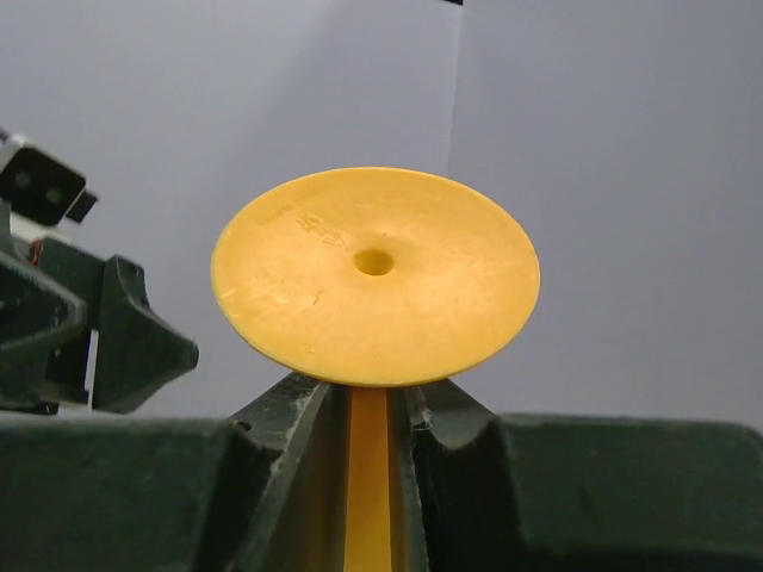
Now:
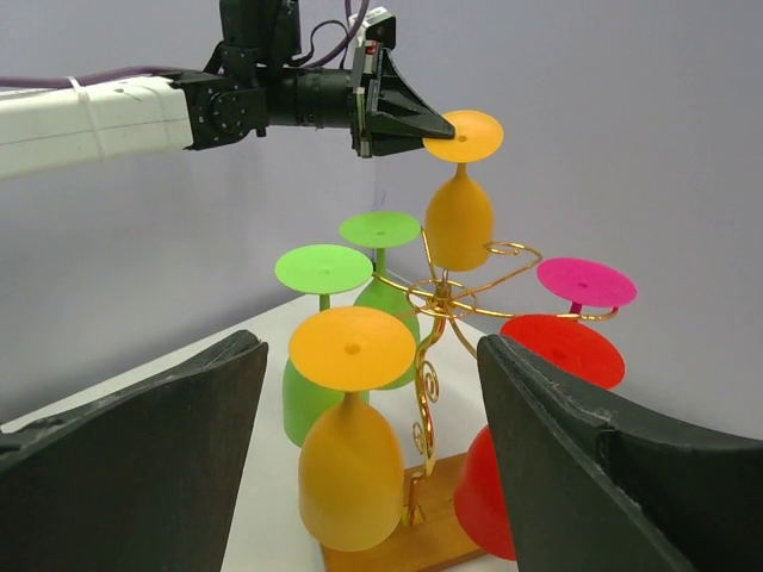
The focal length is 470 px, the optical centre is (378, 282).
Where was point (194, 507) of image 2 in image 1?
on the gripper
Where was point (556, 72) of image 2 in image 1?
[619, 328]
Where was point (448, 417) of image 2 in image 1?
out of view
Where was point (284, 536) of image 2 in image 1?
out of view
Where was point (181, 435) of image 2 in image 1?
on the gripper
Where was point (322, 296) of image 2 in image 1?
out of view
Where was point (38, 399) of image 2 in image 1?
out of view
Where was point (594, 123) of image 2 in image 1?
[663, 385]
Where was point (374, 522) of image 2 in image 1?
out of view
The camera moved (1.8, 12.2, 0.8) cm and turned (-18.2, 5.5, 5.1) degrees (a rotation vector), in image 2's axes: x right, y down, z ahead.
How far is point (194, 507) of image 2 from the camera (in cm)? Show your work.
In image 1: it moves with the camera, so can't triangulate
Depth ≈ 9.4 cm
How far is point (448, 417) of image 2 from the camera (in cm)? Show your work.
In image 1: out of view, so can't triangulate
Depth ≈ 68.9 cm
